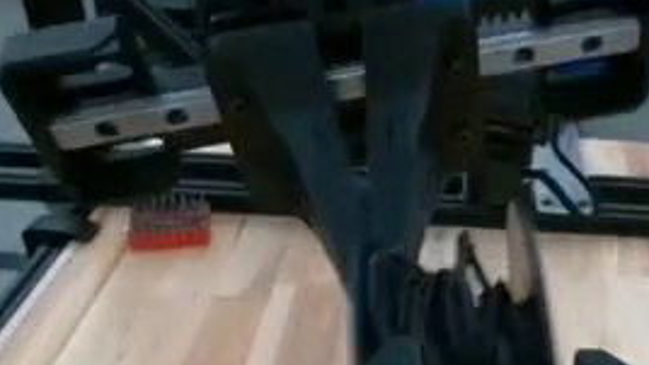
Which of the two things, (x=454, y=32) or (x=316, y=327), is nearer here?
(x=454, y=32)

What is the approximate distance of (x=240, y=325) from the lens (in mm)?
580

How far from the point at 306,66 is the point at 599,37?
9.0 cm

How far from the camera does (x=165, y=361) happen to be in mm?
551

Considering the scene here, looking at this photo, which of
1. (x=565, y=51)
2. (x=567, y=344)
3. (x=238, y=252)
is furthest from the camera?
(x=238, y=252)

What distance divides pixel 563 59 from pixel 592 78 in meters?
0.016

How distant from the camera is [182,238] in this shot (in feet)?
2.184

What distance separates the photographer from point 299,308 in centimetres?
59.3

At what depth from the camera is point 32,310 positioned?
60.5 cm

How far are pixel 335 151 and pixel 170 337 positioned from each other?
1.339 ft

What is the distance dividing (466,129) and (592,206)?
48.9 centimetres

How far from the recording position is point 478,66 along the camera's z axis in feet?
0.673

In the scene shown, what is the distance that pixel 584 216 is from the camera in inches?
25.52

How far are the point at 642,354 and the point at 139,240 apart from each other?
0.408 meters

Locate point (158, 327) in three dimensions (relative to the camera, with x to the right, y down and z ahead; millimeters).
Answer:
(-119, 106, 582)

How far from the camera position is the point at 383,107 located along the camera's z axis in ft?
0.643

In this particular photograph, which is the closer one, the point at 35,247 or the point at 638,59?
the point at 638,59

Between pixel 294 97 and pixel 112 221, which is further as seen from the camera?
pixel 112 221

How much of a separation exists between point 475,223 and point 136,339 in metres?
0.291

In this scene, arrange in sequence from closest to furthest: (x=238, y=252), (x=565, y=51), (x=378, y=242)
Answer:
(x=378, y=242), (x=565, y=51), (x=238, y=252)

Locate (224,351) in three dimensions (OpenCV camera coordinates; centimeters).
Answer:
(-6.9, 11.9, 55.5)

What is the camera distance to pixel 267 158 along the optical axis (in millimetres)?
208

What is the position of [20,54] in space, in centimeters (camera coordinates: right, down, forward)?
(-8.0, -3.4, 22.2)
